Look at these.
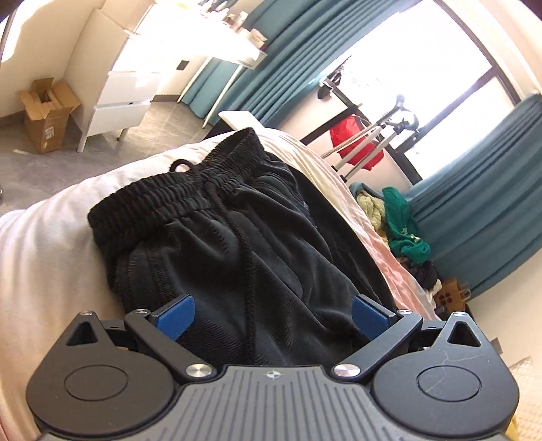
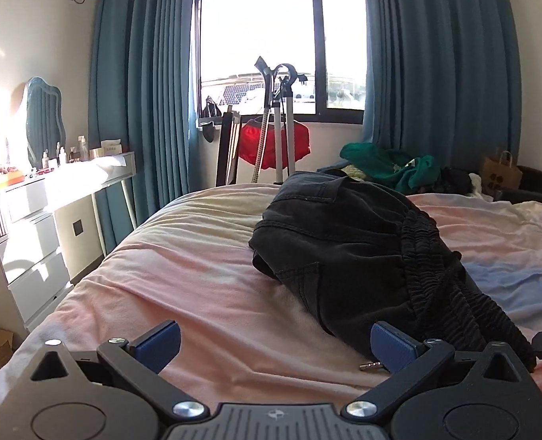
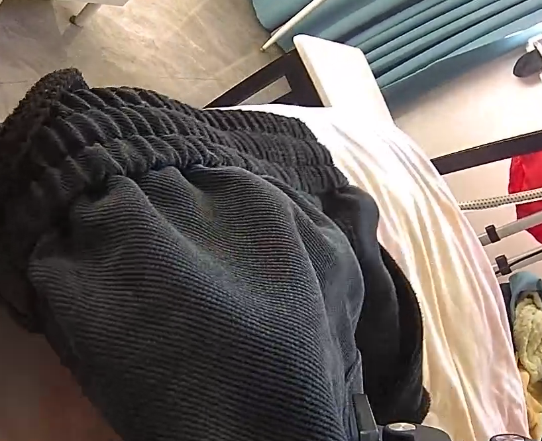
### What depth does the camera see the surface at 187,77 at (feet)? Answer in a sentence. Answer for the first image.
The estimated depth of the surface at 187,77 from the camera is 5.6 feet.

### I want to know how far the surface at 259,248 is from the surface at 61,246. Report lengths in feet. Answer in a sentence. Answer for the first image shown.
The actual distance between the surface at 259,248 and the surface at 61,246 is close to 0.7 feet.

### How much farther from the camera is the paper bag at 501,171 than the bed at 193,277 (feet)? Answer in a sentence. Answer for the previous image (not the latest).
Compared with the bed at 193,277, the paper bag at 501,171 is farther from the lens by 3.4 feet.

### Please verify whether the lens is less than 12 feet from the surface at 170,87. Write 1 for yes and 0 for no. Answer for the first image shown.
1

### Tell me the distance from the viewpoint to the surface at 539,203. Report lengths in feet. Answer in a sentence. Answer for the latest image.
The photo places the surface at 539,203 at a depth of 4.0 feet.

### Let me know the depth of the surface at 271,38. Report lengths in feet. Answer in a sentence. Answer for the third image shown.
Seen from the camera, the surface at 271,38 lies at a depth of 6.3 feet.

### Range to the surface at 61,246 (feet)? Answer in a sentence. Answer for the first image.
The z-distance from the camera to the surface at 61,246 is 0.5 feet.

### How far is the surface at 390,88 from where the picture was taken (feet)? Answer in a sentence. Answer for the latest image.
The estimated depth of the surface at 390,88 from the camera is 5.7 feet.

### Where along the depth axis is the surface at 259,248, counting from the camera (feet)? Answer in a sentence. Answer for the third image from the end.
The distance between the lens and the surface at 259,248 is 1.0 feet.

